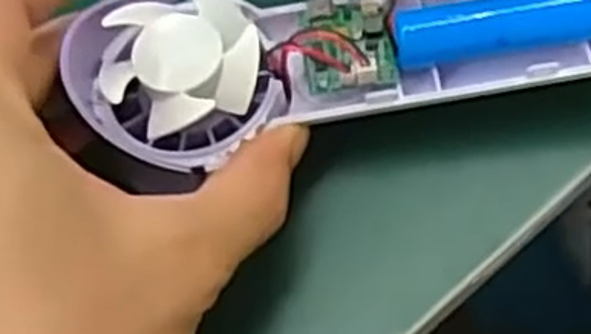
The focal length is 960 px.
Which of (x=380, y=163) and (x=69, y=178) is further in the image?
(x=380, y=163)

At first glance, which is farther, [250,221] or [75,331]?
[250,221]

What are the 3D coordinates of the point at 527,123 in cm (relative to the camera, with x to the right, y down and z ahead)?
(7.9, -1.5, 32.0)

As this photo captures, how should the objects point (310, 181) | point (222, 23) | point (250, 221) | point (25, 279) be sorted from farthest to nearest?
point (310, 181) → point (222, 23) → point (250, 221) → point (25, 279)

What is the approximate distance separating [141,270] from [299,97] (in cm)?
9.3

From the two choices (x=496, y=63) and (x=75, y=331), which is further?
(x=496, y=63)

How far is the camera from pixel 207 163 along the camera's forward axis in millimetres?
289

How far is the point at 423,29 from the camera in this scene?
0.291 m

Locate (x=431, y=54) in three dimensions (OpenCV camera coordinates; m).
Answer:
(0.042, -0.035, 0.292)

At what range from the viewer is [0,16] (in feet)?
0.831

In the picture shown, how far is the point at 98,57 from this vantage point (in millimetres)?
308

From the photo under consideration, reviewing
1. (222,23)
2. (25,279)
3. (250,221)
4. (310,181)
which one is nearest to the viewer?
(25,279)

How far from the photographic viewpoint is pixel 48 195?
23.3 cm

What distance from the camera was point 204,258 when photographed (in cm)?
24.6

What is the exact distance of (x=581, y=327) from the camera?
42.3 cm

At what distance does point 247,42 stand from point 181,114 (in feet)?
0.094

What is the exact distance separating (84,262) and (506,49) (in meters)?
0.142

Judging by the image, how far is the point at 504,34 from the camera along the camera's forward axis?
0.948ft

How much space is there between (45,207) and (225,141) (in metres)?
0.072

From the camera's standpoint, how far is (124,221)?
9.45 inches

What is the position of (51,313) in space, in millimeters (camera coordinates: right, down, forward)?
(-54, 32, 224)

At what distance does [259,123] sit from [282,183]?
26 millimetres

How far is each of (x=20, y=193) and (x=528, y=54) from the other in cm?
15.6
